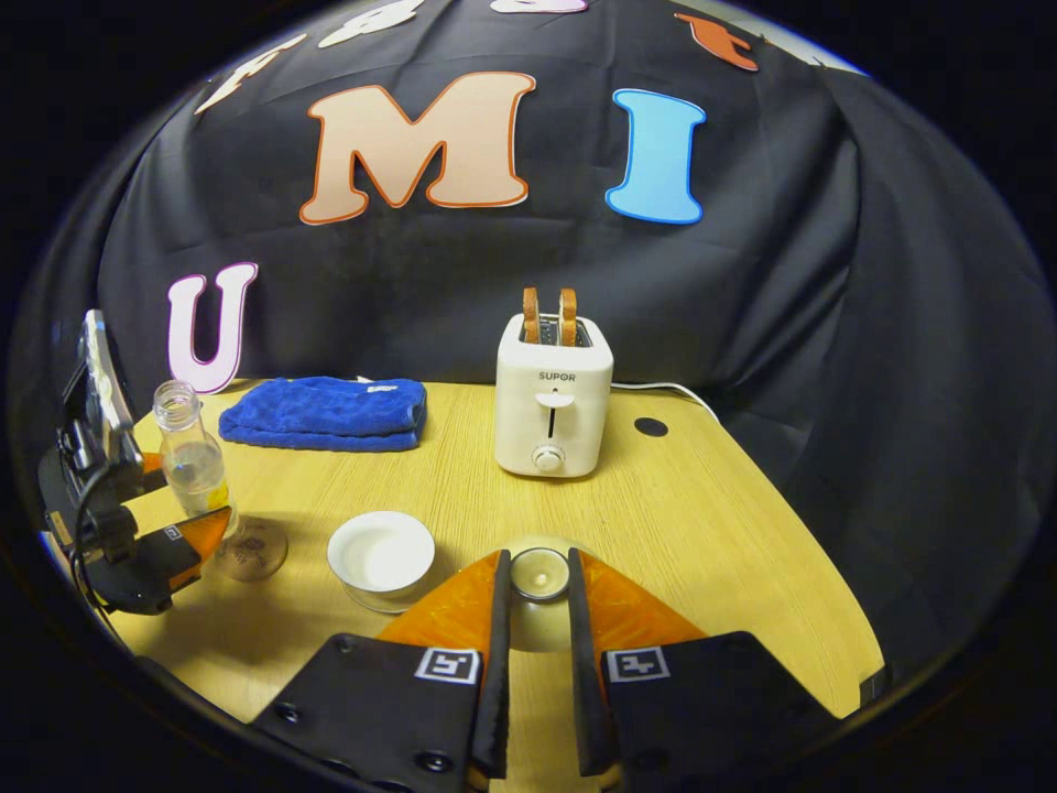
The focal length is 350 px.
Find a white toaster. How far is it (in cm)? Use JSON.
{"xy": [553, 378], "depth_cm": 34.9}
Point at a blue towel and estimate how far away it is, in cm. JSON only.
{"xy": [333, 414], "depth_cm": 45.8}
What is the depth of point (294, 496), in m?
0.34
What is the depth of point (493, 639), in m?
0.08
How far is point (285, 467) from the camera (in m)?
0.38
